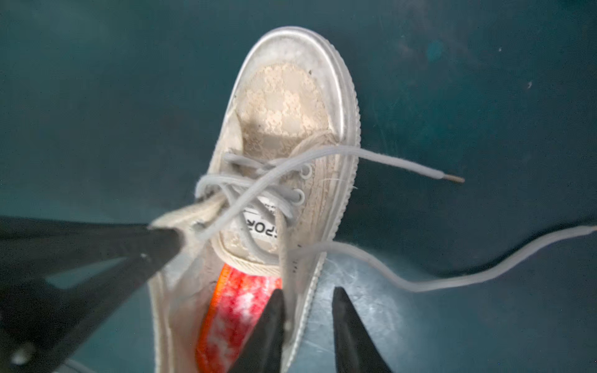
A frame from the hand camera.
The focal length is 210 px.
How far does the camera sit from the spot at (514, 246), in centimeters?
Roughly 14.6 centimeters.
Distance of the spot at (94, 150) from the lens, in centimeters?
Roughly 23.5 centimeters.
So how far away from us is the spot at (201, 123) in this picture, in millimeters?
Roughly 205 millimeters.
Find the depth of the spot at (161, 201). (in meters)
Roughly 0.212 meters.
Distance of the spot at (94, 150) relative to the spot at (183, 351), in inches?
Roughly 9.0 inches.
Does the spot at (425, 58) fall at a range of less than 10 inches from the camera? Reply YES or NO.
YES.
